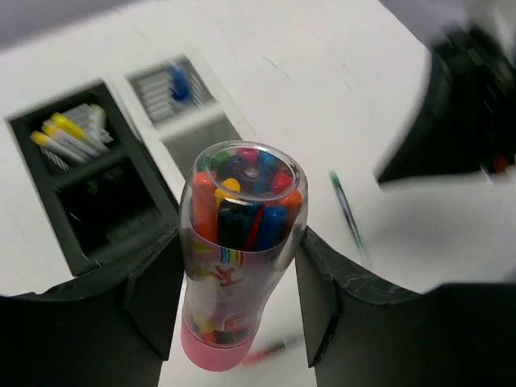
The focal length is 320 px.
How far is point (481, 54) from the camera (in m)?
0.196
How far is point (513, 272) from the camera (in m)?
0.432
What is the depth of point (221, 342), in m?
0.164
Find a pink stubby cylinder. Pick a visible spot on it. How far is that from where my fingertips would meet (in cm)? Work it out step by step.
Where the fingertips would meet: pixel (240, 232), depth ≈ 14.9 cm
Pink stubby cylinder: pixel (244, 205), depth ≈ 10.7 cm
Ahead = object depth − fingertip depth = 10.7 − 14.9 = -4.2 cm
Right of the fingertips ≈ 0.3 cm
Down from the fingertips ≈ -1.4 cm
Straight-line distance = √(ahead² + right² + down²) = √((-4.2)² + 0.3² + (-1.4)²) = 4.4 cm
